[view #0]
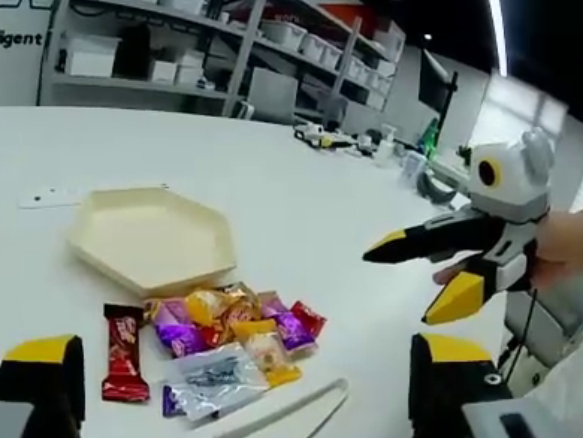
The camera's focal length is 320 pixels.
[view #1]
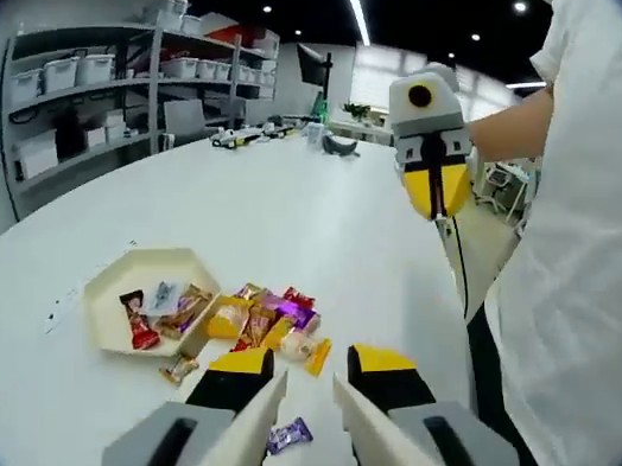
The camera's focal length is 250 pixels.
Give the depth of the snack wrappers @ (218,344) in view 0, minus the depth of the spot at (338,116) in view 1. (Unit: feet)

-10.3

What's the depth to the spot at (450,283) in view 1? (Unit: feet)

1.3

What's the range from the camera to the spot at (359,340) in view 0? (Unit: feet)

1.2

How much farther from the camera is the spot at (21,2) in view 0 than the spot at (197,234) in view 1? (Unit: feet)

2.5

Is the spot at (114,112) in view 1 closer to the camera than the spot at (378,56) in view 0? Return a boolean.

true

